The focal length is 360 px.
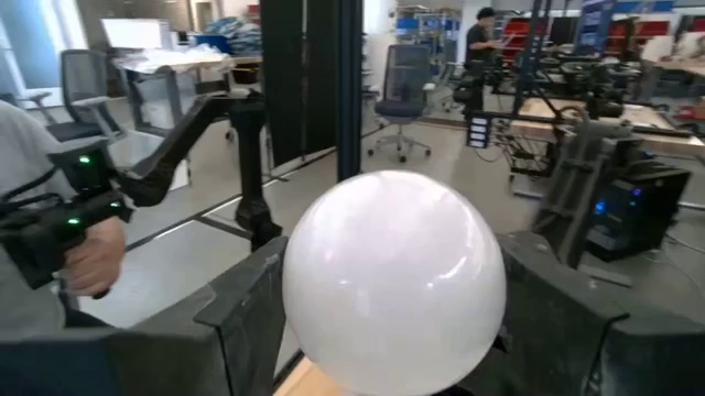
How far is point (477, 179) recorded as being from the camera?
325.0 centimetres

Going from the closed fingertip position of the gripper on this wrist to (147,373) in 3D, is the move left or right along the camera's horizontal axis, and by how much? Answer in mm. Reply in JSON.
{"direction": "left", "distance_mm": 35}

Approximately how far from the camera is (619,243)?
218.9 cm

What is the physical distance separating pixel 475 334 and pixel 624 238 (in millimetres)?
2683

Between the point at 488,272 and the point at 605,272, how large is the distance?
2.518 meters

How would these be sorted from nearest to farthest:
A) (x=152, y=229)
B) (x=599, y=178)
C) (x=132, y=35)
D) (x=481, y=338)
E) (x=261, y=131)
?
(x=481, y=338) < (x=599, y=178) < (x=261, y=131) < (x=152, y=229) < (x=132, y=35)

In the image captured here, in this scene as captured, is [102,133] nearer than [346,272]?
No

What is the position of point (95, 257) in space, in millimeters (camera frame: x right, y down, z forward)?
(-329, 80, 454)

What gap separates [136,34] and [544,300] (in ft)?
13.167

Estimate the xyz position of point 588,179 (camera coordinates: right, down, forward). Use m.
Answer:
(0.253, -0.017, 0.375)

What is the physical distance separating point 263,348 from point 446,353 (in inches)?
1.65

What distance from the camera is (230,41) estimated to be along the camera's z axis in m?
3.606

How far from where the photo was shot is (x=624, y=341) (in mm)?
55

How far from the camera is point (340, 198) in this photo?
0.096 metres

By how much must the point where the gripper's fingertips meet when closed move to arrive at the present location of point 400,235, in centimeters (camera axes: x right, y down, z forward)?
(0.1, -0.9, -2.3)

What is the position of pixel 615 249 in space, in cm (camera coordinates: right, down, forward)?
(164.9, 33.3, 219.6)

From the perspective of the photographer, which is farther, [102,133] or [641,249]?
[102,133]

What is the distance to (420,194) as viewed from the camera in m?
0.094

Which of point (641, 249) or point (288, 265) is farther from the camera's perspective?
point (641, 249)

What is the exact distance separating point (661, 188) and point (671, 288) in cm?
57.7

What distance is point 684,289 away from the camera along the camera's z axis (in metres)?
1.941

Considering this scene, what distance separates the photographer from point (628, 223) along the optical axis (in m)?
2.130

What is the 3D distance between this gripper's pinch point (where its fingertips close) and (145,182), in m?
0.542

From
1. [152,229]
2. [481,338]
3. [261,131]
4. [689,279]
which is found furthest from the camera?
[152,229]

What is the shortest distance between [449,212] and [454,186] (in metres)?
3.162

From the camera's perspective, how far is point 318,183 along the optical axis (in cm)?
319.5

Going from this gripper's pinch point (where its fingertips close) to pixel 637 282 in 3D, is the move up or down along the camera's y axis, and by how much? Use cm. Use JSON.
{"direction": "down", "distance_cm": 47.3}
